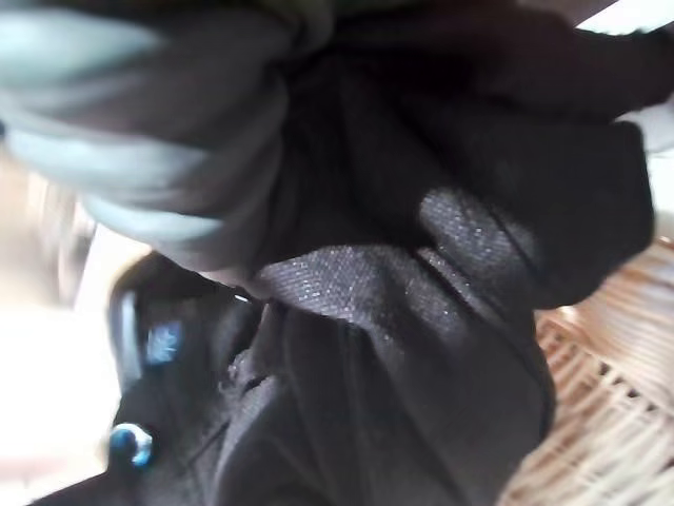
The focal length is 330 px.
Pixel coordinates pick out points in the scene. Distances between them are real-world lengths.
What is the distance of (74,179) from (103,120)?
19 mm

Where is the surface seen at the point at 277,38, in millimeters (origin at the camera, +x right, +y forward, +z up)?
(-8, 60, 41)

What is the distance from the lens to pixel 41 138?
62 millimetres

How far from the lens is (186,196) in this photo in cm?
7.1

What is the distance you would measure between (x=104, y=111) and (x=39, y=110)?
1.1cm

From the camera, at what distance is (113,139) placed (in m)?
0.06

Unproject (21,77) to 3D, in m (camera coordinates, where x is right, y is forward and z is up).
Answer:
(-0.044, 0.048, 0.028)

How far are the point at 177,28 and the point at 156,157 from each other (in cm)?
2.2

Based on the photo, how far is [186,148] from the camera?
64 mm

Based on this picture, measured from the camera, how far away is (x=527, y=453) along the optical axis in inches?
3.53

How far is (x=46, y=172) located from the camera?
0.07 metres

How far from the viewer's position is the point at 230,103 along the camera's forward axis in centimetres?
6.3

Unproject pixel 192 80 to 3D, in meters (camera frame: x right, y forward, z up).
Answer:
(-0.021, 0.055, 0.031)

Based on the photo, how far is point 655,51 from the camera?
8.6 centimetres

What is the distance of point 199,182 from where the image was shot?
69 millimetres

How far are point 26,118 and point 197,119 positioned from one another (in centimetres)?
2.8
